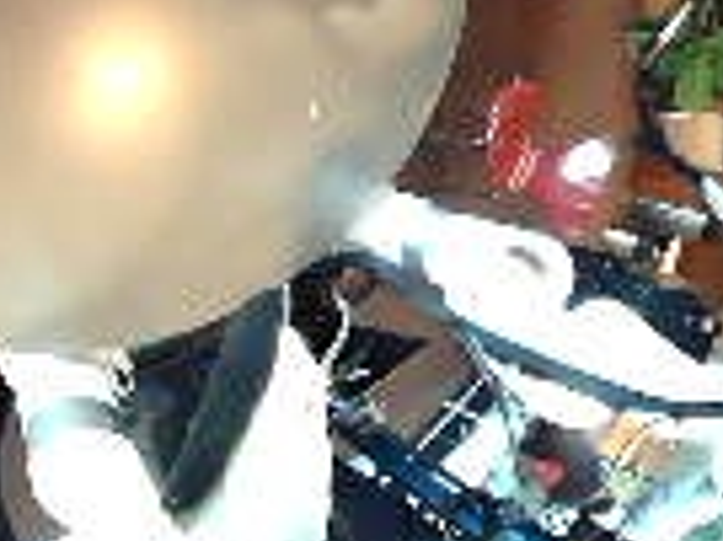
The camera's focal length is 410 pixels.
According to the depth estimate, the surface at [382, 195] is 537 mm from the camera.
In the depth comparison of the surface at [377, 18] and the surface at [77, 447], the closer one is the surface at [77, 447].
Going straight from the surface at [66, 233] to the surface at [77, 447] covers 169 mm.
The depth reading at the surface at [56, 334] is 312 mm.
